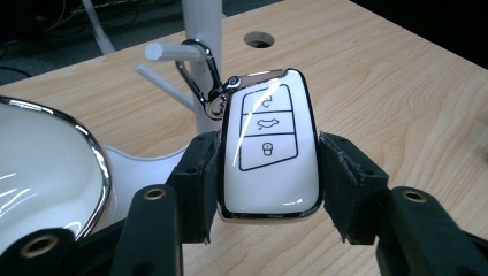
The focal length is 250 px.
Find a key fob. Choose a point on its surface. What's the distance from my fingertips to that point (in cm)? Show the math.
Where the fingertips would meet: at (265, 154), depth ~ 11.4 cm
Key fob: at (269, 189), depth ~ 9.4 cm
Forward = object depth - fingertip depth = 9.4 - 11.4 = -2.0 cm
Right of the fingertips ~ 0.0 cm
Down from the fingertips ~ 1.2 cm
Total distance = sqrt(forward**2 + right**2 + down**2) = sqrt((-2.0)**2 + 0.0**2 + 1.2**2) = 2.3 cm
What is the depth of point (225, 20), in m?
0.431
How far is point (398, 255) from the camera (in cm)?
6.4
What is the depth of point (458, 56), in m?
0.403
